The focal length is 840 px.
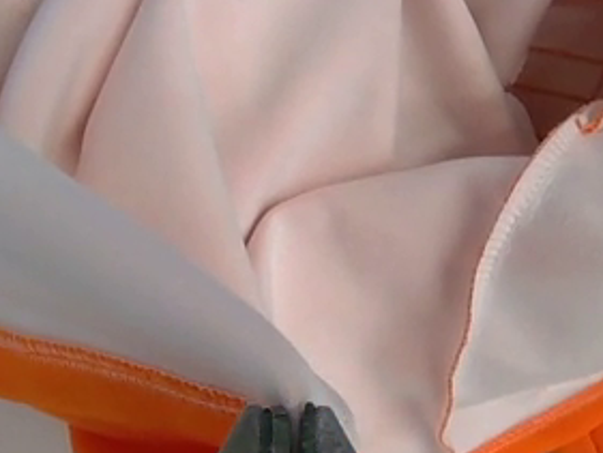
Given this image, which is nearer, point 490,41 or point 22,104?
point 22,104

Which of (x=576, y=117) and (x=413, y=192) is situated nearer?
(x=576, y=117)

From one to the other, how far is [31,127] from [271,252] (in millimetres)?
104

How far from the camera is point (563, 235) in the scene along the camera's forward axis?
29.8 centimetres

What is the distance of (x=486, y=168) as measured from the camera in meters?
0.321

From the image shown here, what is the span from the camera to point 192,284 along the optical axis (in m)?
0.153

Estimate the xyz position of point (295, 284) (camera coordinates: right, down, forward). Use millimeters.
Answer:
(-3, 24, 345)

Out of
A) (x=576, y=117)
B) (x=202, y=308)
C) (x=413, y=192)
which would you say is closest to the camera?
(x=202, y=308)

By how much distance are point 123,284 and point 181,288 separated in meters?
0.012

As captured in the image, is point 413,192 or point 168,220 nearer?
point 168,220

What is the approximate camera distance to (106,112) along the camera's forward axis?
11.61 inches

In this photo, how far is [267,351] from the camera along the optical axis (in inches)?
5.71

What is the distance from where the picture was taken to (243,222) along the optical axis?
1.109ft

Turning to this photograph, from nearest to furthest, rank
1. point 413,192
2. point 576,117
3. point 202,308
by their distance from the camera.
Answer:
point 202,308 < point 576,117 < point 413,192

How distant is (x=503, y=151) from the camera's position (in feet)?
1.174

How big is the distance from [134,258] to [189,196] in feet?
0.428

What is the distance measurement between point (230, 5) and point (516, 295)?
0.487ft

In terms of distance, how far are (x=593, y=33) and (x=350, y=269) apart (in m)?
0.134

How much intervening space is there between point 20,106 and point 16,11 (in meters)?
0.039

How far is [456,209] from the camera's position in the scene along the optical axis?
32.3cm

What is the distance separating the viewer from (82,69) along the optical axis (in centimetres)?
29.6

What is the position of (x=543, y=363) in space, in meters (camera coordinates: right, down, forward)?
(0.096, 0.055, 0.331)

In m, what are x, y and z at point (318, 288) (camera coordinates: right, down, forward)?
(0.007, 0.026, 0.346)
